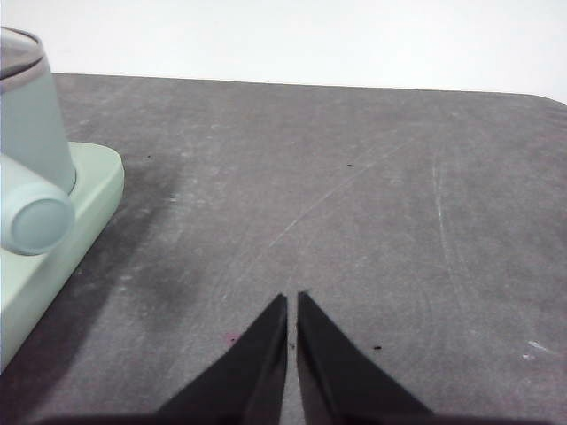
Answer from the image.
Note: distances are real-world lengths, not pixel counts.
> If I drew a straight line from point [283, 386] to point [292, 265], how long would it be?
7.8 inches
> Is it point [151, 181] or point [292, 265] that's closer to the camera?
point [292, 265]
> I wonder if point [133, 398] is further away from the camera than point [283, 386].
yep
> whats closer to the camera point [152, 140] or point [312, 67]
point [152, 140]
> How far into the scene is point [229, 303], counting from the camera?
10.7 inches
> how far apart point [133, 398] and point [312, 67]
22.8 inches
